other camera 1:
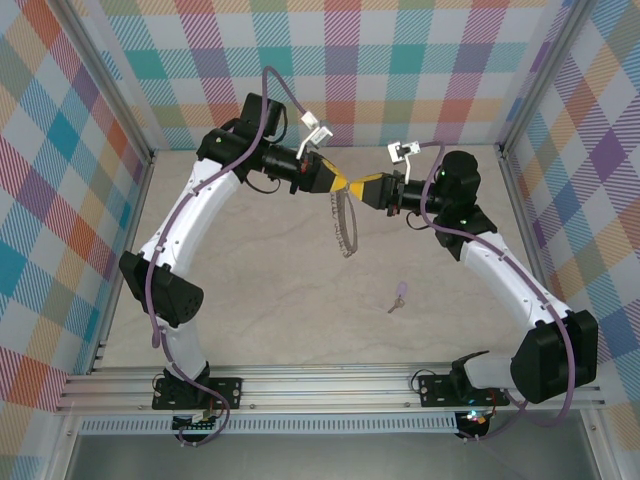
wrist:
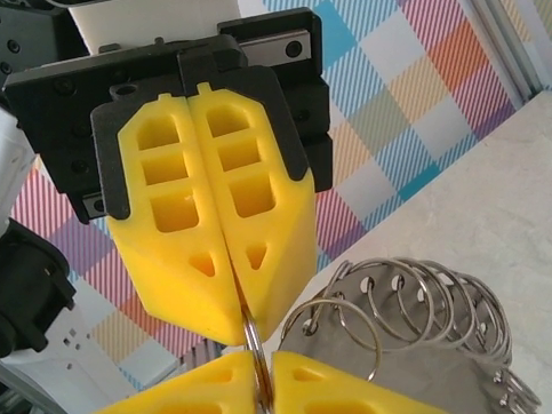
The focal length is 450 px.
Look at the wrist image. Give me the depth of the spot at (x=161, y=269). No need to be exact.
99 millimetres

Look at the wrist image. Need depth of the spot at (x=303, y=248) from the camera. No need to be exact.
111 millimetres

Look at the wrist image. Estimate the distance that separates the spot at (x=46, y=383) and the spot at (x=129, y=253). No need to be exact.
383 millimetres

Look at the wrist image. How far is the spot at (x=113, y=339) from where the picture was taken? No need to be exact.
808 millimetres

